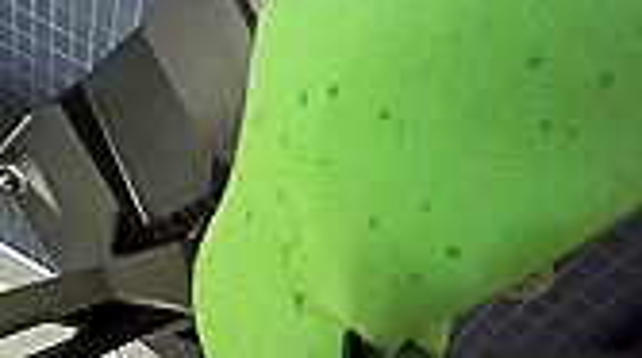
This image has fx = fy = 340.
**How far is pixel [163, 40] from pixel [228, 17] in m? Reply in plain English.**
Roughly 0.094 meters in a straight line.

**Which is at a greater distance from the camera, pixel [228, 17] or pixel [148, 105]? Reply in plain English.**
Pixel [148, 105] is the farther one.

**Is pixel [163, 40] set back farther from the camera than pixel [98, 171]?**
No.

**Please verify whether the lens is less than 0.2 meters from pixel [159, 109].**
No.

**Give me the range from the camera to pixel [67, 155]. Use m. Reply in plain English.**
That's 0.463 meters.

**what depth is pixel [140, 67] at
Use m. Reply in plain English.**
Depth: 0.423 meters.

